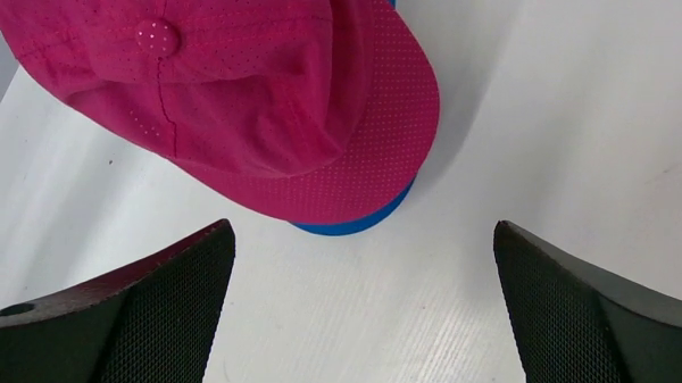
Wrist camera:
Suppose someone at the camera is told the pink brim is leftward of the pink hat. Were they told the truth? no
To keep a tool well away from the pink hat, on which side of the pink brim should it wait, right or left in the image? right
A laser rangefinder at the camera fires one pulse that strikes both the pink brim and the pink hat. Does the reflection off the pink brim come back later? yes
